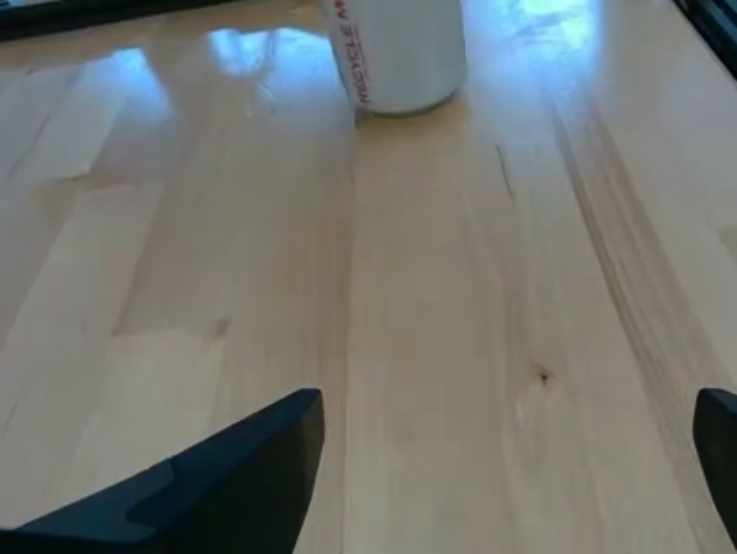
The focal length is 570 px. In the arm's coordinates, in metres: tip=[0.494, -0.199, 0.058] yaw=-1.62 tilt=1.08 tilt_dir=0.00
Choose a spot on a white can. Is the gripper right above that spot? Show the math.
White can: pixel (402, 52)
Going straight down, the gripper lands at: (511, 530)
Offset right in the image ≈ -0.033 m
Offset up in the image ≈ 0.205 m
Image right, in the arm's axes = (cos(yaw), sin(yaw)) = (cos(-1.62), sin(-1.62)) = (-0.049, -0.999)
Image up, in the arm's axes = (-sin(yaw), cos(yaw)) = (0.999, -0.049)
Move = offset right · image right + offset up · image up = -0.033 · (-0.049, -0.999) + 0.205 · (0.999, -0.049) = (0.206, 0.023) m
New position = tip + move = (0.494, -0.199) + (0.206, 0.023) = (0.700, -0.176) m
Distance to move = √(0.206² + 0.023²) = 0.207 m
Lined up (within 0.02 m)? 0.207 ≥ 0.02, so no
